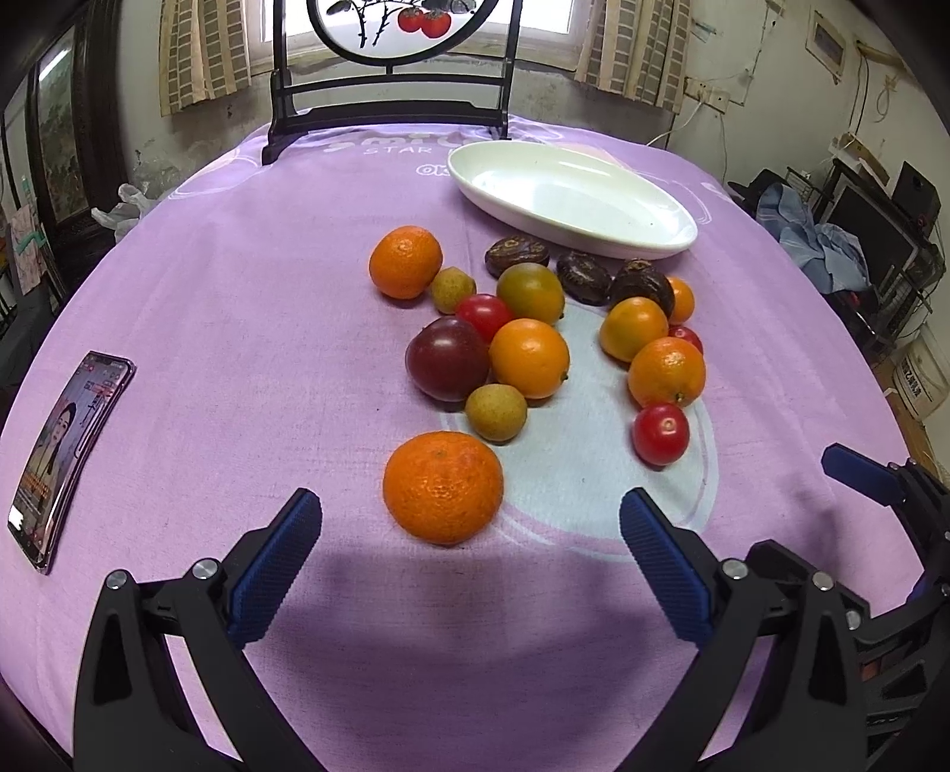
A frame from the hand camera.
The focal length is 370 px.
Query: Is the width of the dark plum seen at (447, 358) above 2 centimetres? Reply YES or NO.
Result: YES
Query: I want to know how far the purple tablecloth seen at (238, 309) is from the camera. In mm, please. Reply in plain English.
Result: The camera sees the purple tablecloth seen at (238, 309) at a depth of 202 millimetres.
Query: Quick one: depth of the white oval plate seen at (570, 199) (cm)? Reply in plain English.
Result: Along the camera's viewing axis, the white oval plate seen at (570, 199) is 33 centimetres out.
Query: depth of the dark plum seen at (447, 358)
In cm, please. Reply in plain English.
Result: The estimated depth of the dark plum seen at (447, 358) from the camera is 15 centimetres.
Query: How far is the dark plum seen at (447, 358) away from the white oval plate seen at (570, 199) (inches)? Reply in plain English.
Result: Straight-line distance, the dark plum seen at (447, 358) to the white oval plate seen at (570, 199): 11 inches.
